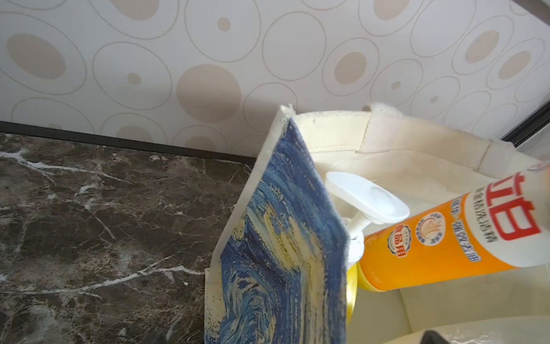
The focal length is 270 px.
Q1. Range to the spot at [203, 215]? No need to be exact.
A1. about 436 mm

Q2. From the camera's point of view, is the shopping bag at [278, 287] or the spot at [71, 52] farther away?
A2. the spot at [71, 52]

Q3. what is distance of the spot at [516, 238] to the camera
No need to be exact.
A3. about 138 mm

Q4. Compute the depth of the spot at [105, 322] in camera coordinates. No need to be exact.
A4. about 308 mm

